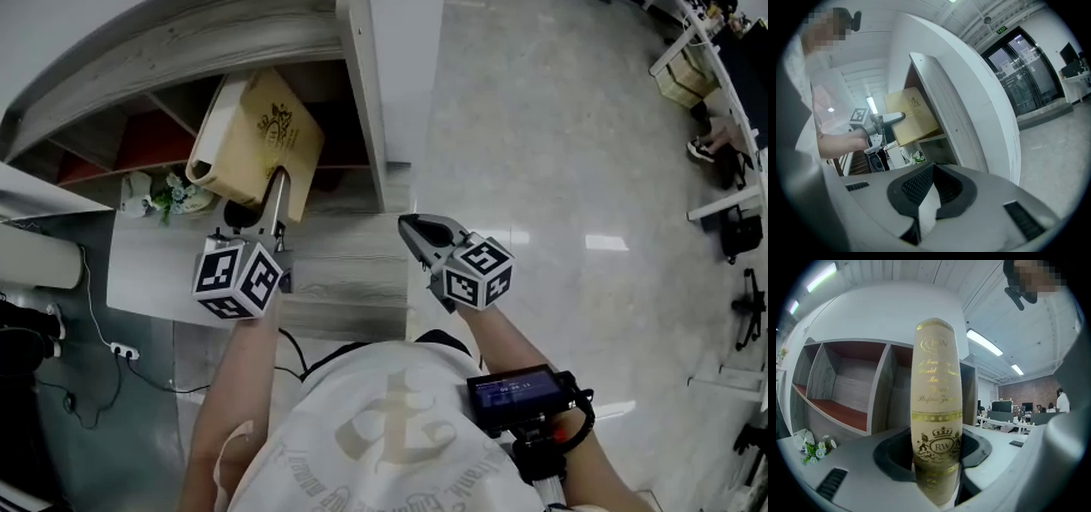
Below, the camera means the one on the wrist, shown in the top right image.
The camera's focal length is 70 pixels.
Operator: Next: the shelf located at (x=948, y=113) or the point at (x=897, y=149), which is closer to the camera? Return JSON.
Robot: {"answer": "shelf located at (x=948, y=113)"}
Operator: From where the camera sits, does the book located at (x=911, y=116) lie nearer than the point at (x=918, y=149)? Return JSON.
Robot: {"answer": true}
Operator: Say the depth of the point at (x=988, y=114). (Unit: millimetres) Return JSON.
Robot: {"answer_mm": 210}
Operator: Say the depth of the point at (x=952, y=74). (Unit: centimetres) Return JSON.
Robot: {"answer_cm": 26.3}
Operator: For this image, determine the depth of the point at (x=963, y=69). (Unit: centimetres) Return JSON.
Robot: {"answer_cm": 22.2}
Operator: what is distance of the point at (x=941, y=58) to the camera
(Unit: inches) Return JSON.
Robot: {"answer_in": 10.7}
